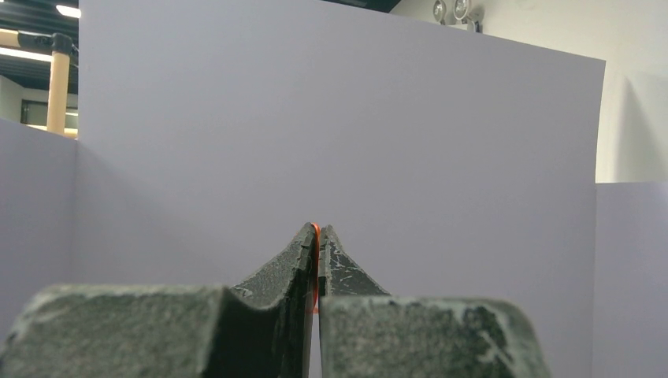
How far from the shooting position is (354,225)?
2.313 ft

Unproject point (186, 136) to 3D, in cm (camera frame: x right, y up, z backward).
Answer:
(-27.0, 10.1, -62.4)

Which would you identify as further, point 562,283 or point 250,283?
point 562,283

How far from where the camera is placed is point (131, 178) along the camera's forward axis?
1.999 feet

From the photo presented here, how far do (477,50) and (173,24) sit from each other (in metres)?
0.615

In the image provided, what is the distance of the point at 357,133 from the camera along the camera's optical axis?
2.269ft

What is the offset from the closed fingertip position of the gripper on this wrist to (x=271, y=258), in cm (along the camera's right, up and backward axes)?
(-11.6, -11.6, -52.4)

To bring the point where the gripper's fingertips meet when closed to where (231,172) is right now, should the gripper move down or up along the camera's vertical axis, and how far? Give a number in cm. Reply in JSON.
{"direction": "up", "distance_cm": 5.4}

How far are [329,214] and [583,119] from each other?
0.654 m

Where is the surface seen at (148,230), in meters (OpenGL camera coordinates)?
(-0.340, -0.072, -0.623)

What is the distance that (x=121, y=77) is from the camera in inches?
23.42

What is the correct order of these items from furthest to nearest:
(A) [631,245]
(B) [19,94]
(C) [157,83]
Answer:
(B) [19,94]
(A) [631,245]
(C) [157,83]

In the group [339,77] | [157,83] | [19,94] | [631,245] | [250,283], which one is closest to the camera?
[250,283]

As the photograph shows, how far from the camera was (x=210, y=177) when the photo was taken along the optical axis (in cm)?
63.9

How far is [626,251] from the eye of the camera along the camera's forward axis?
2.601 ft

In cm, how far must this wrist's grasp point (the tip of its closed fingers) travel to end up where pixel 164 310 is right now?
11.7

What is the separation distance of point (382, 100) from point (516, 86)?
322 mm

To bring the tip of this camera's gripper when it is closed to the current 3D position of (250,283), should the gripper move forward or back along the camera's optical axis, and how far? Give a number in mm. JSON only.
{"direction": "back", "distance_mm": 65}

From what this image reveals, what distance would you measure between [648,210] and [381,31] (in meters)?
0.711

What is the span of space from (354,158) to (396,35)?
26.8cm

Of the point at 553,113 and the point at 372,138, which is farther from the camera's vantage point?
the point at 553,113

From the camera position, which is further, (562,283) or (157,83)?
(562,283)

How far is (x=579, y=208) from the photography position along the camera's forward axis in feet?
2.689

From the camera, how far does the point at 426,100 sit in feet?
2.356

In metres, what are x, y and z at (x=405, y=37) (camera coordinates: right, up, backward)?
(0.149, 0.317, -0.699)

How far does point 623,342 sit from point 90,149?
1.221m

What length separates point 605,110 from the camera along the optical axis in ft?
2.788
